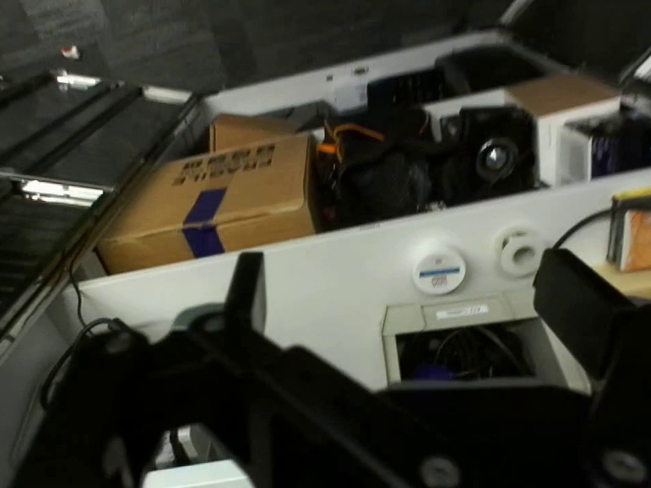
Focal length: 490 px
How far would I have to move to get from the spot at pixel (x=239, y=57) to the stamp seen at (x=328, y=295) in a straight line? This image doesn't seem to have a stamp in it.
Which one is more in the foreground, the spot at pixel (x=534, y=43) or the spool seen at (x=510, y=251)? The spool seen at (x=510, y=251).
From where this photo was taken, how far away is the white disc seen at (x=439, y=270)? 62.8 cm.
